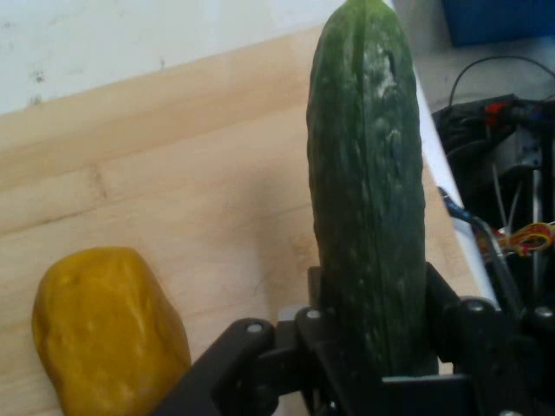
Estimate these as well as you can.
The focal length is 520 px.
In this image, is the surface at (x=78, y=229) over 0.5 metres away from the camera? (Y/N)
N
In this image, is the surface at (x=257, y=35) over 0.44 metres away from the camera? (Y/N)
N
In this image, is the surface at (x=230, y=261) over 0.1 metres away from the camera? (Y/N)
Y
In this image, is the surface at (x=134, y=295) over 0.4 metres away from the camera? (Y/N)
N
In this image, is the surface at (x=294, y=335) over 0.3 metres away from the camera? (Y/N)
N
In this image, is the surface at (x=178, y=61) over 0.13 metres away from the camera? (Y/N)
Y
